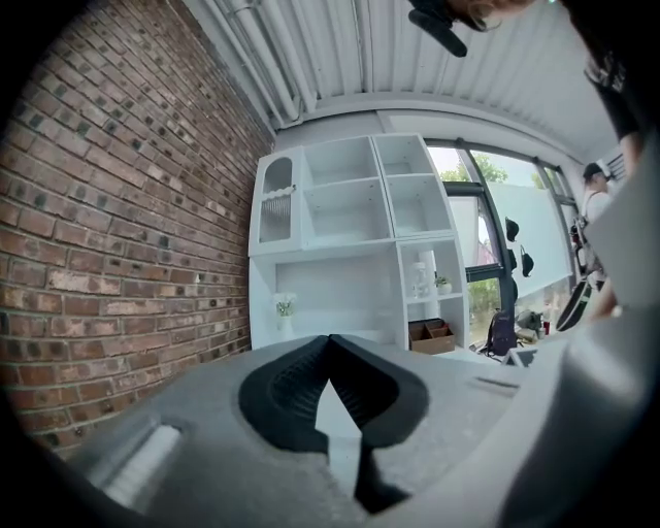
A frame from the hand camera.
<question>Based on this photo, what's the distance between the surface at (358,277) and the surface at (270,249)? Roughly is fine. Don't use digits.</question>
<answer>twenty inches</answer>
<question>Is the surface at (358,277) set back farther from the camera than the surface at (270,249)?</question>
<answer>yes</answer>
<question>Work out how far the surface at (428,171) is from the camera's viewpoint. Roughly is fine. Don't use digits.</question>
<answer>twenty-six inches</answer>
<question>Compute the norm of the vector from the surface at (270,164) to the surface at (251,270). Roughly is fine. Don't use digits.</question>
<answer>twenty-five inches</answer>
